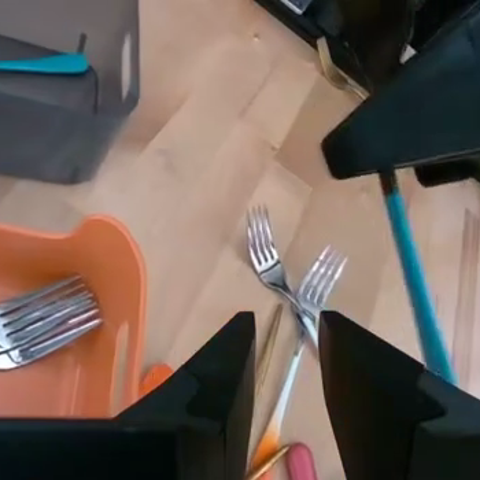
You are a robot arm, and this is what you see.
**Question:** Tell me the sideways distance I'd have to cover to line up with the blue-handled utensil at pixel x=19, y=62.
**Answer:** 16.9 cm left

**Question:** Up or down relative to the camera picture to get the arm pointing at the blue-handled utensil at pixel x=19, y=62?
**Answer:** up

